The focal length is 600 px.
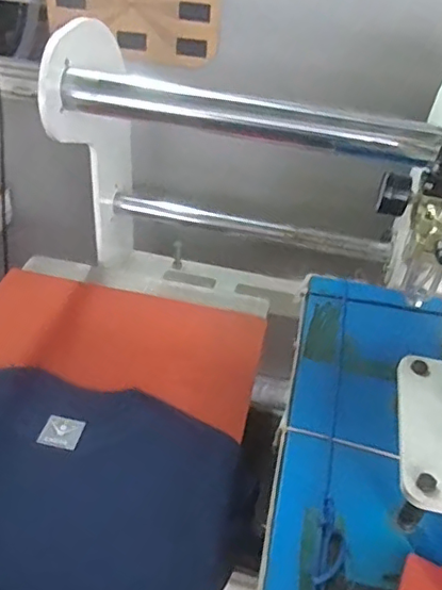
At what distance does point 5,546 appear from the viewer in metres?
0.60

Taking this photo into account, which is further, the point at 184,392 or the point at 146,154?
the point at 146,154

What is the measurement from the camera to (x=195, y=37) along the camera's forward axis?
1001mm

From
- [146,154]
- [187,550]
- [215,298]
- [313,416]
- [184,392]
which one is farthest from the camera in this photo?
[146,154]

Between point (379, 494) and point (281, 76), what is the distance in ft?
2.25

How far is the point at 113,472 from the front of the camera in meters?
0.65

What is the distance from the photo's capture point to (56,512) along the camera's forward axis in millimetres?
623

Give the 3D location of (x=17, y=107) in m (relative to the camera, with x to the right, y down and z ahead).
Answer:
(-0.385, -0.355, 1.128)

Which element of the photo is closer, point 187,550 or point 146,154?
point 187,550

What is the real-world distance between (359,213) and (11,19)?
38.64 inches

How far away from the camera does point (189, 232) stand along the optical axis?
114.9cm

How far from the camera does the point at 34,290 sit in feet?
2.92

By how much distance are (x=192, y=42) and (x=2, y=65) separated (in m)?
0.37

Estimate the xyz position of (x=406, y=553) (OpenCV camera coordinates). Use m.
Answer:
(0.174, 0.243, 0.560)

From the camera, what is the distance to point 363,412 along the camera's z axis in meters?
0.69

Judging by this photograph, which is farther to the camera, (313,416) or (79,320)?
(79,320)

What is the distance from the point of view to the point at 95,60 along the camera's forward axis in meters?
0.81

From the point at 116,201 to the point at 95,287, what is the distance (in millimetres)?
185

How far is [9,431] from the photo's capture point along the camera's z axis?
0.69 m

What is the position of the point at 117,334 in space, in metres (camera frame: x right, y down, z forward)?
(-0.145, 0.056, 0.830)

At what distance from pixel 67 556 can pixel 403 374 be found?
1.317ft

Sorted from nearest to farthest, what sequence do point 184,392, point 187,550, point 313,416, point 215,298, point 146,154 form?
point 187,550
point 313,416
point 184,392
point 215,298
point 146,154

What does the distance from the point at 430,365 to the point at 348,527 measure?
0.658ft
